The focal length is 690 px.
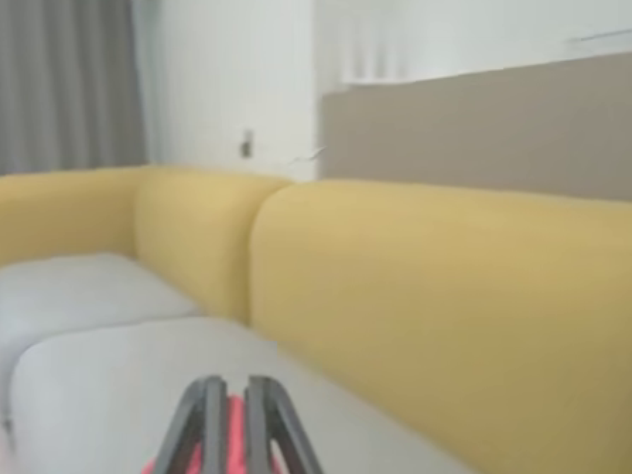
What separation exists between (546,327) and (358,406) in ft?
1.207

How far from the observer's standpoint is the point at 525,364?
919mm

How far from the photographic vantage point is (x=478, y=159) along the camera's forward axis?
1.481m

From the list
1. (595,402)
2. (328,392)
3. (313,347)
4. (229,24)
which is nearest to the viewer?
(595,402)

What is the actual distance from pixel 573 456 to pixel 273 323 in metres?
0.905

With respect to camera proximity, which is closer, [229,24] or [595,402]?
[595,402]

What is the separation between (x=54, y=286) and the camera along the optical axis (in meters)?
2.143

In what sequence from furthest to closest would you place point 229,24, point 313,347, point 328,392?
point 229,24 → point 313,347 → point 328,392

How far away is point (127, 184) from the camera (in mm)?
2876

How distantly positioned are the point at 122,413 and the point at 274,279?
24.60 inches

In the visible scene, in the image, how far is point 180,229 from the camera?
7.272 ft

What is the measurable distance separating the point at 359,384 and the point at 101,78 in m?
2.926

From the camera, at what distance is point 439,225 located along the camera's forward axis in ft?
3.746

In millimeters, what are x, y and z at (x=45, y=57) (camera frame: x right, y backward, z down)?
(-1391, -3573, -926)

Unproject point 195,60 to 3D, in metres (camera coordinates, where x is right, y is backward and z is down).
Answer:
(-0.503, -2.949, -0.725)

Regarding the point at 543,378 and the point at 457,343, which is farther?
the point at 457,343

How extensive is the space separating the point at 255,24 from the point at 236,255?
2.984ft

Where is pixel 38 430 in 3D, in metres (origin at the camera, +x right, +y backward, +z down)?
(-0.482, -1.129, 0.335)

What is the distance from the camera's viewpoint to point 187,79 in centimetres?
304.2

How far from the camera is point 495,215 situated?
1071 mm

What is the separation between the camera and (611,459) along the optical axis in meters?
0.811

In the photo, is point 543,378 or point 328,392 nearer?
point 543,378

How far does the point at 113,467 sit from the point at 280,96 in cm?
156.0
